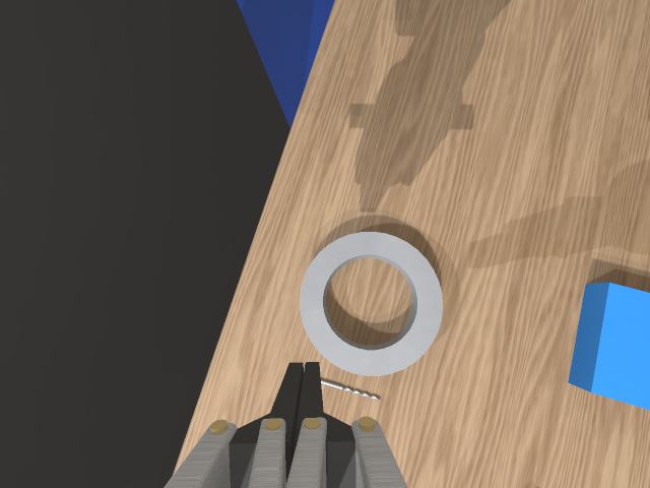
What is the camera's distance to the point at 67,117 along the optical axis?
0.346 metres

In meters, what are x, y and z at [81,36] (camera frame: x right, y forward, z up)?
(-0.259, 0.337, 0.221)

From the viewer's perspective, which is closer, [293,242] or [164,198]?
[293,242]

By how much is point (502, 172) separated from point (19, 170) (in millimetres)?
466

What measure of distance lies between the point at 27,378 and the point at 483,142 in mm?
580

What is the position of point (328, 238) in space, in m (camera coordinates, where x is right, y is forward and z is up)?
(0.003, 0.292, 0.005)

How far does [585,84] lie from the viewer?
289 millimetres

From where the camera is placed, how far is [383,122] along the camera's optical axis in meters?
0.305

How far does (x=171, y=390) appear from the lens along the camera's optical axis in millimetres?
739

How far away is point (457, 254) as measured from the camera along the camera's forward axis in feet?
0.910

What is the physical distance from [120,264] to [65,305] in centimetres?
8.9

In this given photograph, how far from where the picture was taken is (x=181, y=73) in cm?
48.9

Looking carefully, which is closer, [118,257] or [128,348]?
[118,257]

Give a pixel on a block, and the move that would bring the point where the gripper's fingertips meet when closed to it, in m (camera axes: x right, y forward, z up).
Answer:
(613,344), offset (0.219, 0.096, -0.013)

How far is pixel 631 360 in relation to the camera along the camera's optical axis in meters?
0.227

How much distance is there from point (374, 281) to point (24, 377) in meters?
0.440

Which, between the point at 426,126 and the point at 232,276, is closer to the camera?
the point at 426,126

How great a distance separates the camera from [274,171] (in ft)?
3.212
